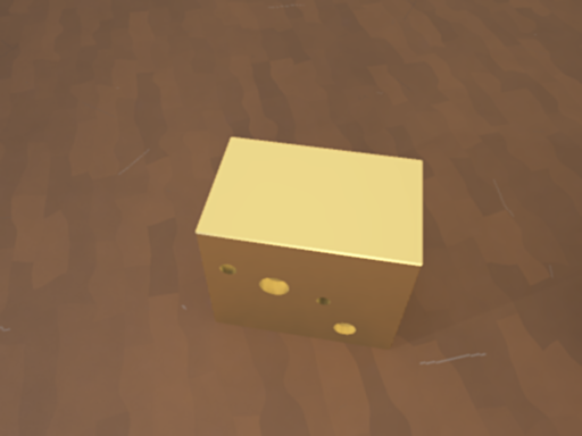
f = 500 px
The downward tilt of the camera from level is 50°.
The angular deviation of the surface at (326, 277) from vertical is 0°.
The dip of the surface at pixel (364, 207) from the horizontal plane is 0°.
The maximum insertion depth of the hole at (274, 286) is 0.8 cm.
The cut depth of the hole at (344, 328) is 0.4 cm.
